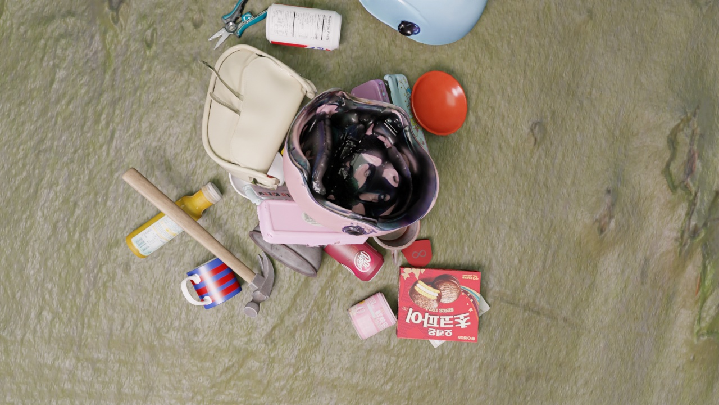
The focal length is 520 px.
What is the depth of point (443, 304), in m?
0.98
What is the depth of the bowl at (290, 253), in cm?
94.0
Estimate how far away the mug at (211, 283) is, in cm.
94.2
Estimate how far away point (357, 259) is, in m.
0.95
